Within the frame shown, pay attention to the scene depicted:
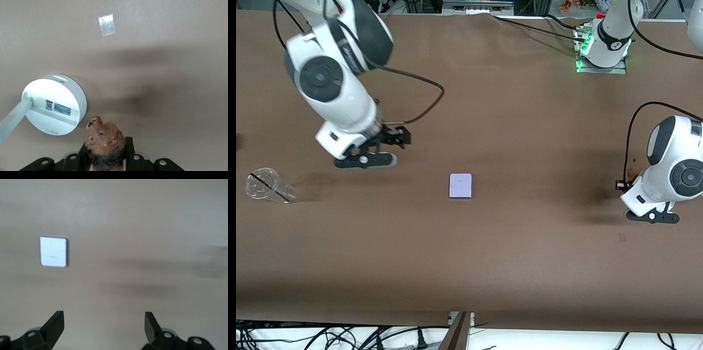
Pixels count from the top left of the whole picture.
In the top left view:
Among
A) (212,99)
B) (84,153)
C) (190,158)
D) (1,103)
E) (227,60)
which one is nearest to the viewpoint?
(84,153)

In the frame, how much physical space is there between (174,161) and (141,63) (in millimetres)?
219

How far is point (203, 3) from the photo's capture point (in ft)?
0.708

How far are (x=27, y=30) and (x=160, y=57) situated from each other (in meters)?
0.238

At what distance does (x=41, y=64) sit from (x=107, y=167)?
24.1 centimetres

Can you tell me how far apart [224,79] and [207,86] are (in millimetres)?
26

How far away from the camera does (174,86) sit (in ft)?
0.859

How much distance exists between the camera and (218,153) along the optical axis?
0.289 meters

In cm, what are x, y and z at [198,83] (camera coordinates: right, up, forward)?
(14.2, 0.4, 25.3)

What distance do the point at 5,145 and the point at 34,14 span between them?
32.9 centimetres

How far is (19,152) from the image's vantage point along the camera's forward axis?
1.273 feet

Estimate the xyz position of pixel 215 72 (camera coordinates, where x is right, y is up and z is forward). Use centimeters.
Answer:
(16.5, 2.2, 24.2)

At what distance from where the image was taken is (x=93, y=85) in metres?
0.289

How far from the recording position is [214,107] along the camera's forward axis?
0.261m

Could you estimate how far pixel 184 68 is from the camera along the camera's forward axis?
25.0cm

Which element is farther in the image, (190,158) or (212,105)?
(190,158)

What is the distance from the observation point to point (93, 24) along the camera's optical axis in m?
0.253

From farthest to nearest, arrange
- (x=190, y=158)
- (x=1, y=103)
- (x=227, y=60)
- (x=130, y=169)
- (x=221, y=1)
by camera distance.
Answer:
(x=1, y=103) → (x=190, y=158) → (x=227, y=60) → (x=221, y=1) → (x=130, y=169)

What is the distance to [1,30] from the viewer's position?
0.286 meters

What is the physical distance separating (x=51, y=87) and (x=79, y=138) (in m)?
0.139

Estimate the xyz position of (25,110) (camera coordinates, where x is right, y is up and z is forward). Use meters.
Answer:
(-0.158, -0.044, 0.273)

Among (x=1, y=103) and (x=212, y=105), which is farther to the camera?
(x=1, y=103)

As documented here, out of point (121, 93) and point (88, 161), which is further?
point (121, 93)
